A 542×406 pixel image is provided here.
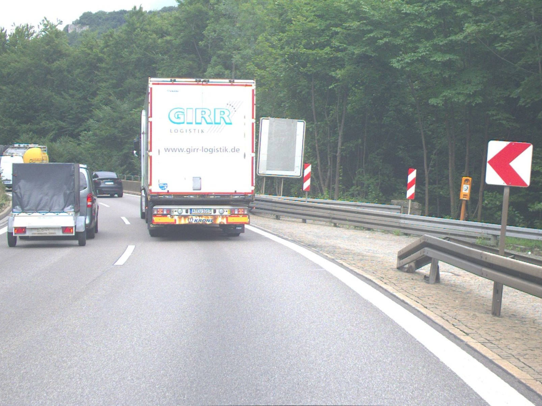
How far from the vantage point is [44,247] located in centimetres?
2427

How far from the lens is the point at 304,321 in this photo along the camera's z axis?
40.7 ft

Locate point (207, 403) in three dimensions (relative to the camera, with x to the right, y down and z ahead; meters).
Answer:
(-0.43, 1.36, 7.94)

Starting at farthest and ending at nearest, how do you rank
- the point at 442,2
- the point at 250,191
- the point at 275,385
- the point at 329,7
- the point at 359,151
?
the point at 359,151 > the point at 329,7 > the point at 442,2 > the point at 250,191 > the point at 275,385

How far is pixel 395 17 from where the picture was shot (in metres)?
46.8

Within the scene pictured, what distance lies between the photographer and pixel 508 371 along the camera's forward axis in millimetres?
9165

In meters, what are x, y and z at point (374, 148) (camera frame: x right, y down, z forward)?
(5.93, -3.08, 66.28)

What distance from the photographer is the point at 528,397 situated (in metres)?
8.07

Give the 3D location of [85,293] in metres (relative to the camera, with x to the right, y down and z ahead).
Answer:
(-2.45, 1.19, 15.38)

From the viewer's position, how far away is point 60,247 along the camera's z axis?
956 inches

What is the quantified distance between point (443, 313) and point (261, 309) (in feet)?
6.93

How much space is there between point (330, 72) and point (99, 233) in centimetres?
3076

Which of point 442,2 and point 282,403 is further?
point 442,2

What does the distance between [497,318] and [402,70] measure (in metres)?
43.1

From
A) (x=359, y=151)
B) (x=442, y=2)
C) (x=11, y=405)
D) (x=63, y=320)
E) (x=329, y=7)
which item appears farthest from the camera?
(x=359, y=151)

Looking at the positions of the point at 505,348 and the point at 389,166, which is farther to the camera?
the point at 389,166

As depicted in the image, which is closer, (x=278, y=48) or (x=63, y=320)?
(x=63, y=320)

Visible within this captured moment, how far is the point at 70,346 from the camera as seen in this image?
418 inches

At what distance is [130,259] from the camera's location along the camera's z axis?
2146 centimetres

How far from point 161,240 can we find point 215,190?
6.67 feet

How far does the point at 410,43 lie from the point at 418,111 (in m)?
7.82

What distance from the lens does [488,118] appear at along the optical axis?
155 ft

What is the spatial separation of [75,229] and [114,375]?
607 inches
